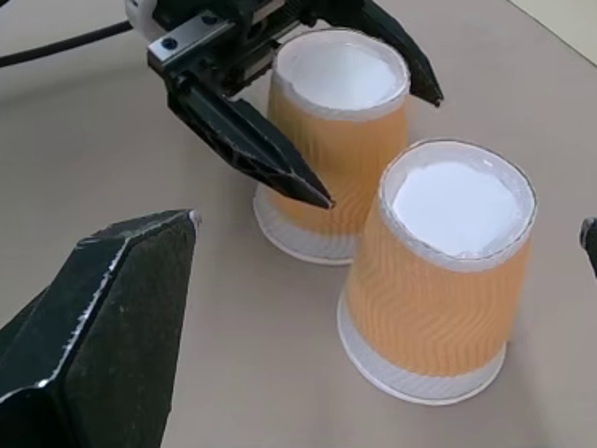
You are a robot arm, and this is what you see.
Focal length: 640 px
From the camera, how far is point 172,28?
261 mm.
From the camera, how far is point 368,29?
288 mm.
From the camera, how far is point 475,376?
249 mm.
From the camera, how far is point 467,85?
369 mm.
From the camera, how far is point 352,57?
247 mm.
